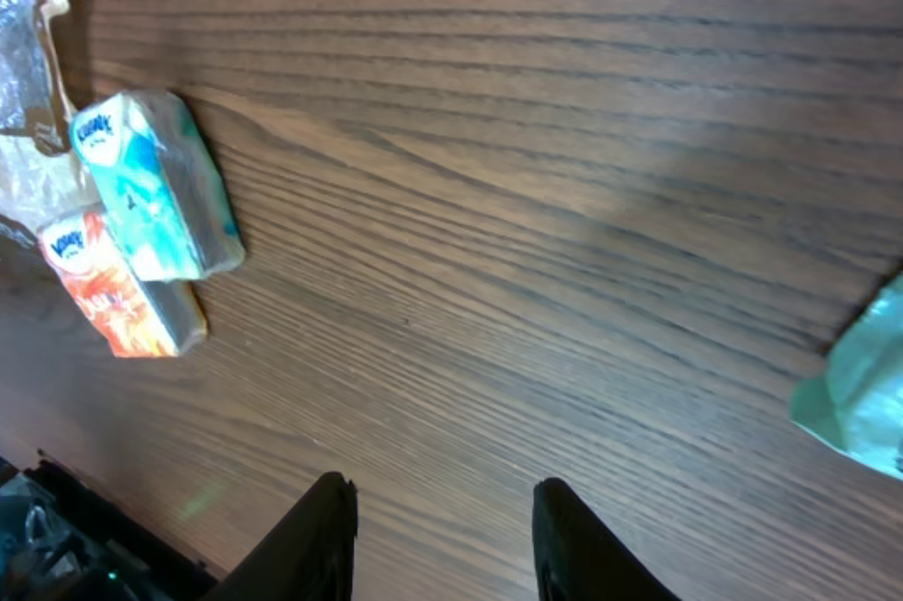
- Sanity check: how long is the Kleenex tissue pack at (136, 141) really (centimeters)?
- 7.3cm
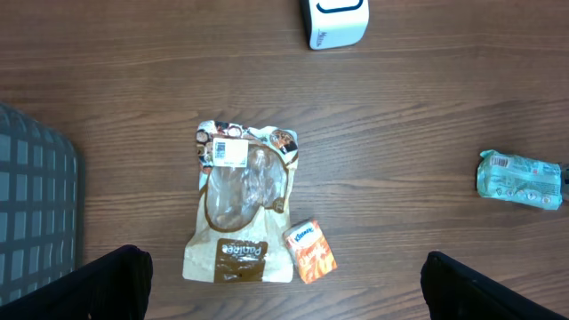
- Sanity check: how long is the bag at (236, 252) really (centimeters)?
- 22.0cm
